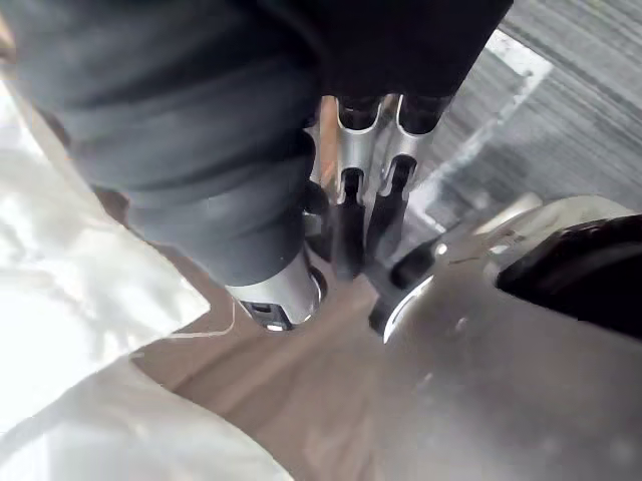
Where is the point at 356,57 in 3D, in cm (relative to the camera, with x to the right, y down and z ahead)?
(1.0, -4.3, 6.7)

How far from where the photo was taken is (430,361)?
12.9cm

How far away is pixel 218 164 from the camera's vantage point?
0.051m

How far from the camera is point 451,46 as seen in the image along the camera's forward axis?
0.227 ft

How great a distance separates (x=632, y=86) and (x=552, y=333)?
0.639 meters

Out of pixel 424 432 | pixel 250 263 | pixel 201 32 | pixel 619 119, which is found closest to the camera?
pixel 201 32

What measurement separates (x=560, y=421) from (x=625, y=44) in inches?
25.51

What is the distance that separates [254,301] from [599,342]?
0.516 feet

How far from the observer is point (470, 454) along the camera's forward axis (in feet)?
0.416

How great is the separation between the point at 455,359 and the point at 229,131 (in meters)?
0.099

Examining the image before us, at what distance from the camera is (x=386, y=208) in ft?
0.449

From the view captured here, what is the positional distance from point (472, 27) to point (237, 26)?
0.178 feet

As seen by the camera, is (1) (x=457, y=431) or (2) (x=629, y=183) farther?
(2) (x=629, y=183)

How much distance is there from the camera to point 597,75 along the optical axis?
0.473 meters

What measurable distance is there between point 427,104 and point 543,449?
0.440ft

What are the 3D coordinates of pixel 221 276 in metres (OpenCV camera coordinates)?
(-0.021, 0.005, 0.069)

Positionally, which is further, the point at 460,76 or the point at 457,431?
the point at 457,431

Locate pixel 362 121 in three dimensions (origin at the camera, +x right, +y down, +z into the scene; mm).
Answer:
(19, -50, 117)

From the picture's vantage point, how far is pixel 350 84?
0.075 m

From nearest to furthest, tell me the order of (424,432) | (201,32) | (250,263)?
(201,32), (250,263), (424,432)

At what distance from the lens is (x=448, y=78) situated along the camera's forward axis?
3.13 inches

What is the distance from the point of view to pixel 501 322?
9.0 centimetres

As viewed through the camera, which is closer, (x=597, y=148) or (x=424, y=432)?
(x=424, y=432)
